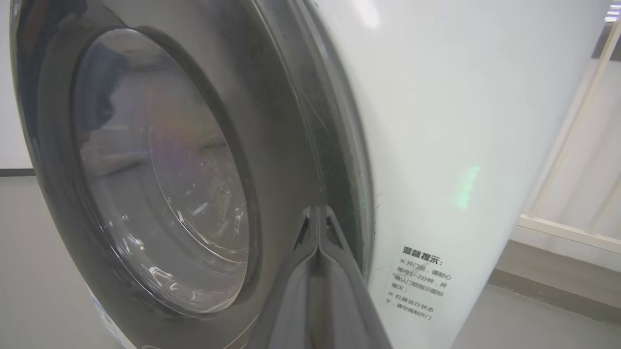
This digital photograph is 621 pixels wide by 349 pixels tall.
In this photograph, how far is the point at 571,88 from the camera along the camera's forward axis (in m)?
0.091
